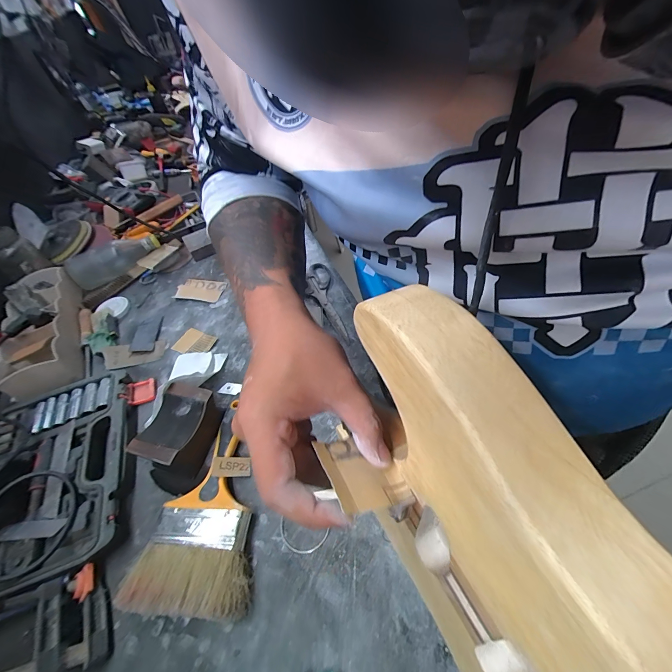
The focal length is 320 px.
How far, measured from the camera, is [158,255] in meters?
0.666

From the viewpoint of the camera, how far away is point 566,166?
0.130m

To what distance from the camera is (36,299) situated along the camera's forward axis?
0.573 meters

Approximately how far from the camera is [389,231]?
0.557 feet

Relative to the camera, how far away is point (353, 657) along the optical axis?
277 millimetres

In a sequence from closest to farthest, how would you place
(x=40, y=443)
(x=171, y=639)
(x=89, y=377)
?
1. (x=171, y=639)
2. (x=40, y=443)
3. (x=89, y=377)

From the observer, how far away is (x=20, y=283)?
58.4 cm

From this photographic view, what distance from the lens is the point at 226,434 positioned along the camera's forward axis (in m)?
0.404

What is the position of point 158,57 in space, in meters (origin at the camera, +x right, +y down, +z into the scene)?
(-0.919, -1.446, 1.657)

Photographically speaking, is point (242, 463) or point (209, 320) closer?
point (242, 463)

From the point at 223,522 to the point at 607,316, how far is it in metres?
0.373

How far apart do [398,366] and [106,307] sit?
2.136 feet

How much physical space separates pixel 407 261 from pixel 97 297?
0.664 meters

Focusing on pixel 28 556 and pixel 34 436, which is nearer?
pixel 28 556

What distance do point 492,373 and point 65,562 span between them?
445 mm

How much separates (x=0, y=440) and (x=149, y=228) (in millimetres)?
479

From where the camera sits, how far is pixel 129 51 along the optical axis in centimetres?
155.5

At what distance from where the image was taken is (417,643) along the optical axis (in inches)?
10.91

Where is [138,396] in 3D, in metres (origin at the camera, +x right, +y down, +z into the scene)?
(-0.291, 0.089, 0.471)

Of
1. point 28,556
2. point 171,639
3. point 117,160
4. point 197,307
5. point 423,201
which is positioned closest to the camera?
point 423,201

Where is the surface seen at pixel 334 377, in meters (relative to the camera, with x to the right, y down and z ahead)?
(-0.001, 0.027, 0.203)

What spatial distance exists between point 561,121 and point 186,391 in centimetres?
43.1
